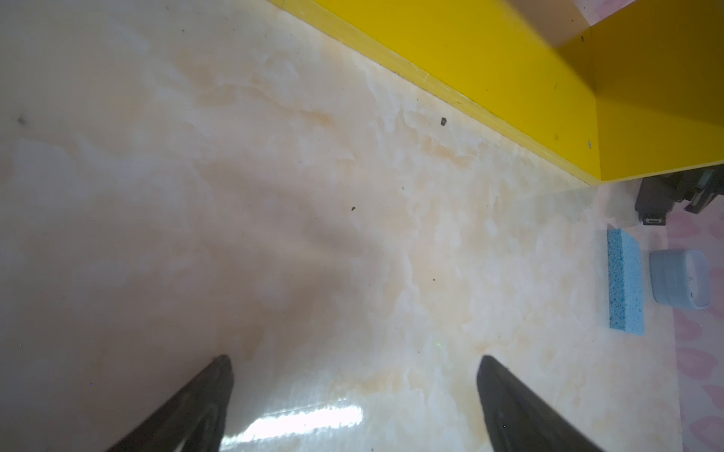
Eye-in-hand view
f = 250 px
Please estimate how far the light-blue sponge near (624, 251) lies ahead of the gripper tips along its pointing axis.
A: 8.3 inches
B: 11.8 inches
C: 5.8 inches
D: 4.1 inches
A

Determine if the light-blue sponge near (624, 251) is positioned left of the end effector.
A: Yes
B: No
B

